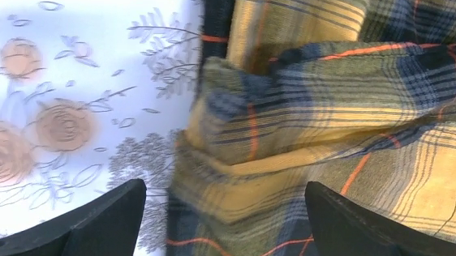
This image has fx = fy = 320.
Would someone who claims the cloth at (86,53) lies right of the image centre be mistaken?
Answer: yes
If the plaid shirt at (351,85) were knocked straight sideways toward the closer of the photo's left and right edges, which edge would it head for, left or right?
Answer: right
